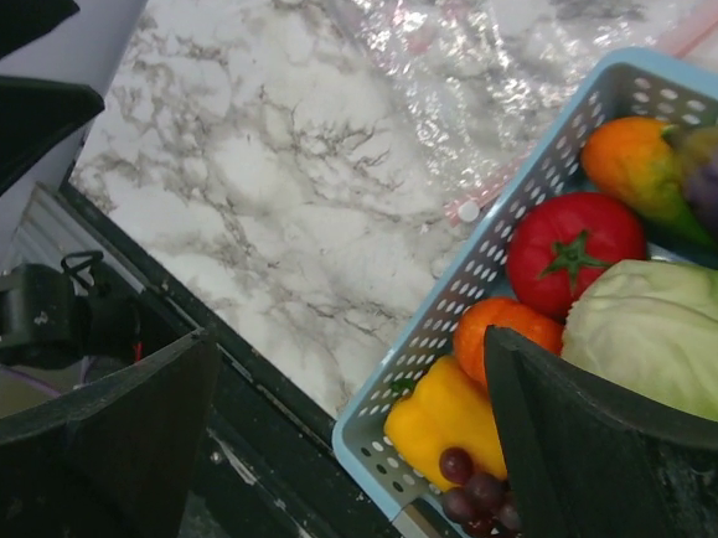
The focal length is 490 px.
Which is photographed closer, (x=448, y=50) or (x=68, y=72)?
(x=448, y=50)

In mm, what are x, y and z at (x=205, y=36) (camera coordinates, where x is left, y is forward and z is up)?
(173, 550, 261)

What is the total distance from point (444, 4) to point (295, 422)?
0.381 m

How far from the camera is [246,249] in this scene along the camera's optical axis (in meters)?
0.480

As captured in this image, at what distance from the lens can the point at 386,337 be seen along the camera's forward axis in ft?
1.297

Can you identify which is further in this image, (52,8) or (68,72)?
(68,72)

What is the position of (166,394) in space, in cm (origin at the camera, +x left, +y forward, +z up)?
(4.3, 10.9, -2.8)

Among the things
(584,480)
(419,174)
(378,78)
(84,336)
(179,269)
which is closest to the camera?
(584,480)

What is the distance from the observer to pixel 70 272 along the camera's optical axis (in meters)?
0.488

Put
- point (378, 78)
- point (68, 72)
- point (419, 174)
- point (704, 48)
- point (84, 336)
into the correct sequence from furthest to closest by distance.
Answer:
point (68, 72), point (84, 336), point (378, 78), point (419, 174), point (704, 48)

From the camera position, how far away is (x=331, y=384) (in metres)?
0.415

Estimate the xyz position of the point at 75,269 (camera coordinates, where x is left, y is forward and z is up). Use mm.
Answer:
(282, 487, -1)

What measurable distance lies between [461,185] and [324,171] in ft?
0.435

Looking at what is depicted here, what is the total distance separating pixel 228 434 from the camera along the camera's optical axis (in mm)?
461

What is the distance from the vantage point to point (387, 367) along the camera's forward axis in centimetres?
30.1

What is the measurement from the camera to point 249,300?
47.1 cm

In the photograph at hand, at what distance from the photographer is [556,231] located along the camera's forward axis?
277 millimetres

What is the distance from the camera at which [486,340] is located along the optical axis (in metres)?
0.142

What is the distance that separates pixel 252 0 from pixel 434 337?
0.419 m

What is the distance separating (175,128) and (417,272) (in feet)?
1.129

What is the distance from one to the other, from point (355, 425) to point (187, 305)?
269 millimetres

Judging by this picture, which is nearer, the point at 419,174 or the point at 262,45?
the point at 419,174

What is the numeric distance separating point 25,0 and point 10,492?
282 millimetres
